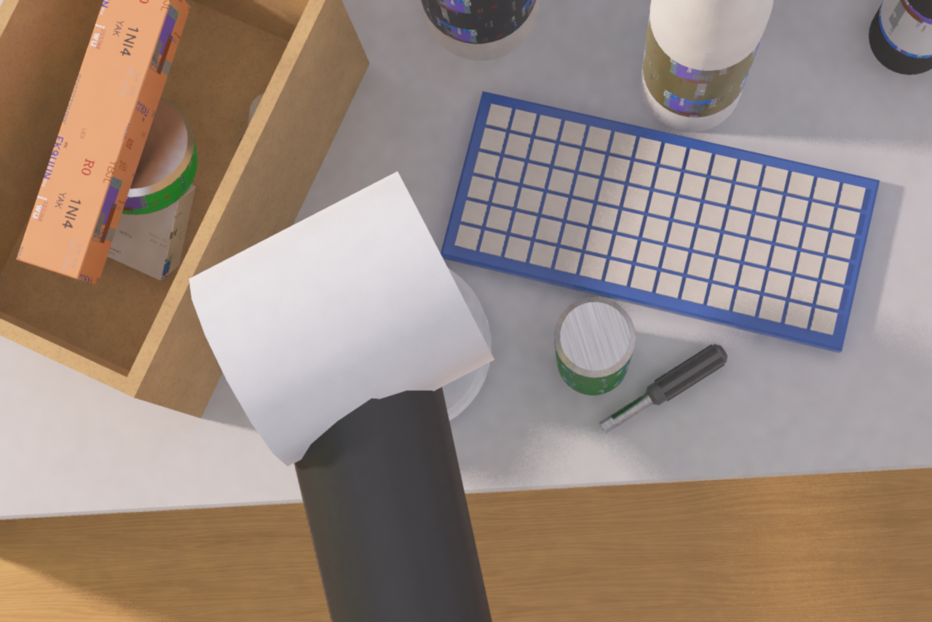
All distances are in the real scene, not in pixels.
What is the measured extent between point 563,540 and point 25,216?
2.854 feet

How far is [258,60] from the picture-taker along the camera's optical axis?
1149mm

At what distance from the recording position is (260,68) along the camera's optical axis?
114.8 centimetres

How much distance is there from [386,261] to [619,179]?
1.610 ft

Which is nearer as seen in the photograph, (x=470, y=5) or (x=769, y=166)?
(x=470, y=5)

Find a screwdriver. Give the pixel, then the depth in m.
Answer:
(670,384), 1.074 m

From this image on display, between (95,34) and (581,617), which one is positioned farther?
(581,617)

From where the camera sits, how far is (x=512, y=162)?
3.632ft

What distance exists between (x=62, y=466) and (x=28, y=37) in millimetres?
318

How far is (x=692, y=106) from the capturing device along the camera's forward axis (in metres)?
1.05

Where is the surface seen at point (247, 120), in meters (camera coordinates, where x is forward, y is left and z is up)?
(1.142, 0.168, 0.146)

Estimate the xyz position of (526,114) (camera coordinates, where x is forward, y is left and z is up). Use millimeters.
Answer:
(1112, -45, 147)

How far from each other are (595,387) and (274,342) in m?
0.43

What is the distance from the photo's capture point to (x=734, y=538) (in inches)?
69.95

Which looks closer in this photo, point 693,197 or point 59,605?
point 693,197

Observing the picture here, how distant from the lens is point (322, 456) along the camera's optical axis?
664 mm

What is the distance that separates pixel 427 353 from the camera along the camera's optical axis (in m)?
0.65

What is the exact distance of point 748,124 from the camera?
43.91 inches
